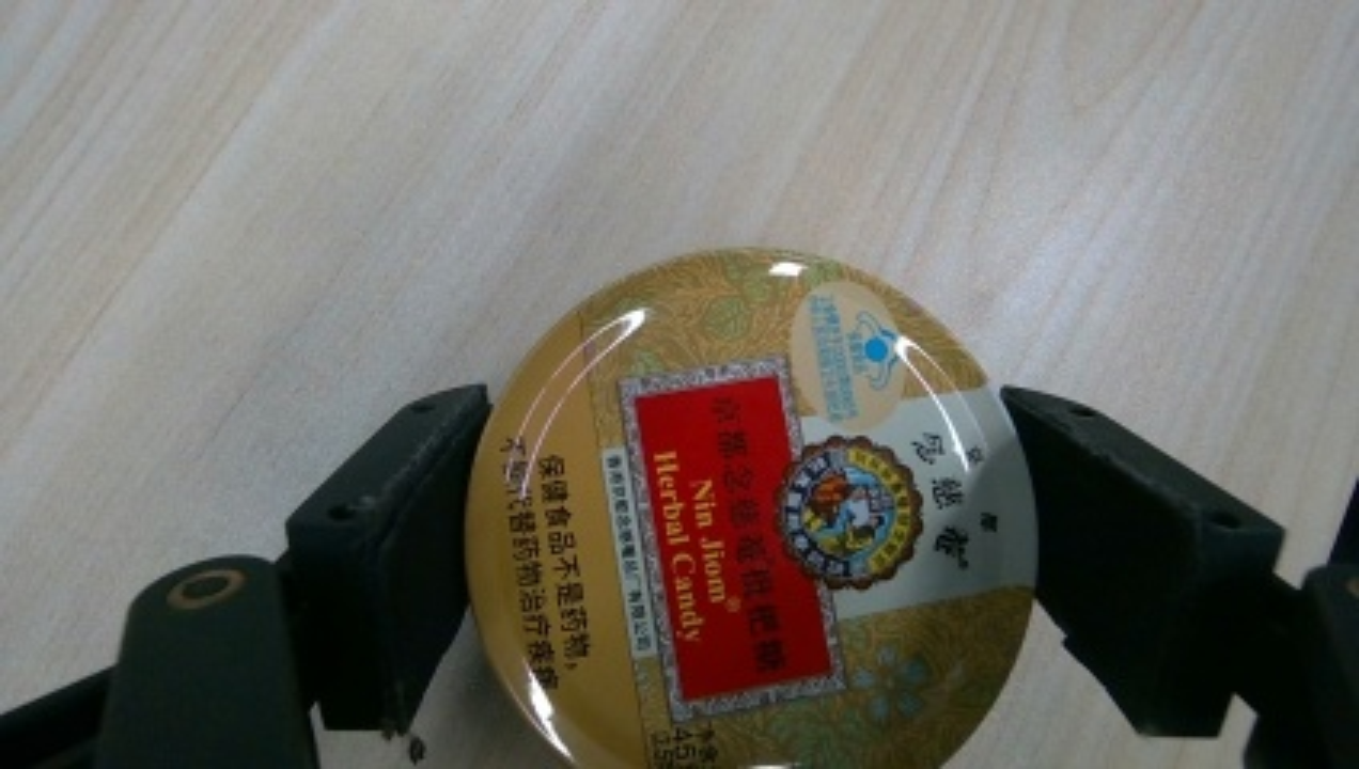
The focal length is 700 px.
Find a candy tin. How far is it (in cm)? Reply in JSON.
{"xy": [751, 549], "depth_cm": 8.5}
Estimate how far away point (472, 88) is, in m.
0.116
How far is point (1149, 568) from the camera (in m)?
0.068
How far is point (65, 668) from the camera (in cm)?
10.0
